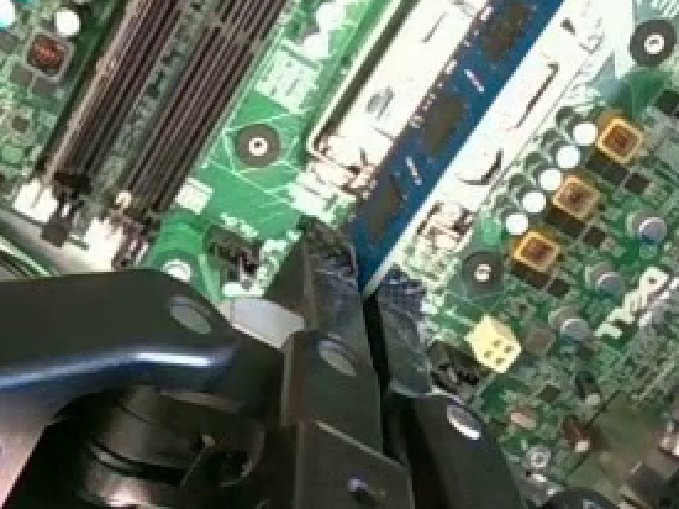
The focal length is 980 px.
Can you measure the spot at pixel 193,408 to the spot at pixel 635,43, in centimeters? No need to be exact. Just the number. 19
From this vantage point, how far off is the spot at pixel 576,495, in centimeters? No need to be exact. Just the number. 12
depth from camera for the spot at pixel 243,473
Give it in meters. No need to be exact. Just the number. 0.11
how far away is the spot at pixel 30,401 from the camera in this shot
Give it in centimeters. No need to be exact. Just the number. 9
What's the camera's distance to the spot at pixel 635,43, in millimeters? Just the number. 265
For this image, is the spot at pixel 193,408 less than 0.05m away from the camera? Nope
